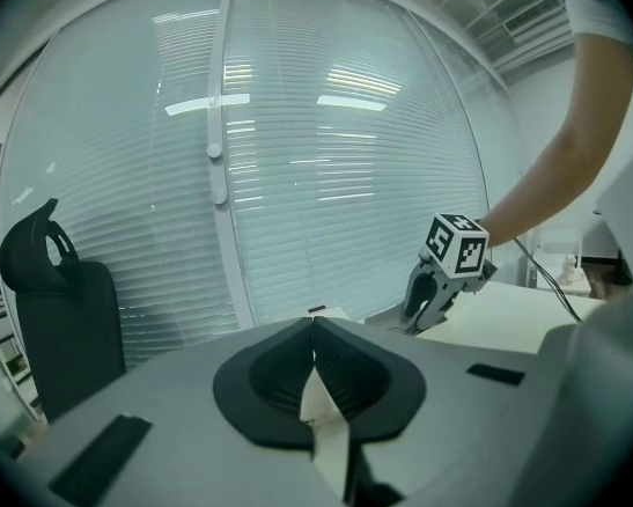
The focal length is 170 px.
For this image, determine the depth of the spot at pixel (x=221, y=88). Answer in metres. about 0.275 metres
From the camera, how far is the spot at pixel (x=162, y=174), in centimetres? about 26.9 centimetres
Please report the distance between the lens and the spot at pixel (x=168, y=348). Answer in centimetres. about 30.8 centimetres
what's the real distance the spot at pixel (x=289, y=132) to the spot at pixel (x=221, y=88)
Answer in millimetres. about 206 millimetres
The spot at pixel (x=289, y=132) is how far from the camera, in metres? about 0.344 metres
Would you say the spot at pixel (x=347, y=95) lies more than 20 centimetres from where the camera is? yes
